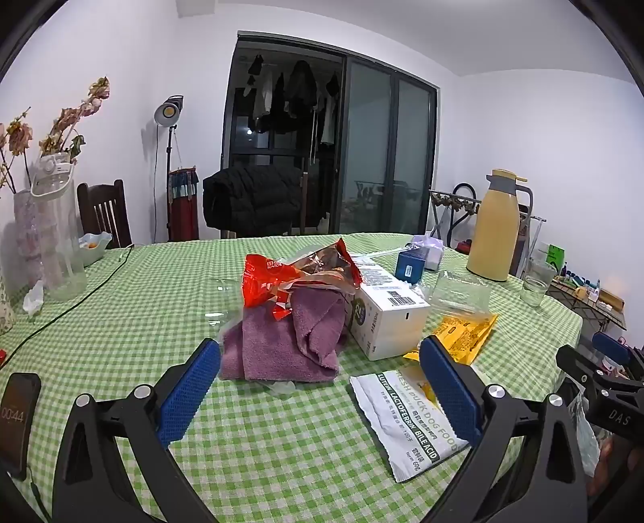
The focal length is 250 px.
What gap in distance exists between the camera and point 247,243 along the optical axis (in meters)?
0.701

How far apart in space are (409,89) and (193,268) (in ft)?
9.377

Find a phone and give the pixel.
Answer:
[16, 423]

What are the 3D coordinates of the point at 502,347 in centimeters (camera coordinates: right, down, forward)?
(27.9, 11.7, 28.5)

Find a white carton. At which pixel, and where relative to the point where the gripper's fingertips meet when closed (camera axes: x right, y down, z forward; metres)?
[387, 310], offset (0.072, 0.007, 0.121)

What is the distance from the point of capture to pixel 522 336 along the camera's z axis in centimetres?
31.3

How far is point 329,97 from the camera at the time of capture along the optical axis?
2.611 m

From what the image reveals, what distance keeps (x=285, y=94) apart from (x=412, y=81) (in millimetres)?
1446

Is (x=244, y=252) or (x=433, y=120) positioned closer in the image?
(x=244, y=252)

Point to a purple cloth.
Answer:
(290,342)

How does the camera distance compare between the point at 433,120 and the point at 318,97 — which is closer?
the point at 433,120

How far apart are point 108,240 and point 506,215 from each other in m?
1.082

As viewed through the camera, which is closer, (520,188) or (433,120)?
(520,188)

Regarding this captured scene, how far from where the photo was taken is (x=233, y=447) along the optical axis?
15.6 cm

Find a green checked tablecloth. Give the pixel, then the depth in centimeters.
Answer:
(169,289), 40.0 centimeters

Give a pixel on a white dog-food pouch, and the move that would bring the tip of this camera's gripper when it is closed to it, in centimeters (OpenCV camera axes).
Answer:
[407,423], offset (8.2, 10.5, 5.5)

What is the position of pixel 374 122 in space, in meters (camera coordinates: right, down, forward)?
(0.568, -1.480, 2.122)

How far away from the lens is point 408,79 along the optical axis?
200.2 centimetres

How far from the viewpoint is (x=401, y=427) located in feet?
0.595

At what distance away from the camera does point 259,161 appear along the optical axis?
3340 millimetres

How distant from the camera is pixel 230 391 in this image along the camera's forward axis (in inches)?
8.50

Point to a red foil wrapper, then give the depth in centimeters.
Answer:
(298,273), 28.3 centimeters

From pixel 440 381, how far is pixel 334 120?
3373 mm
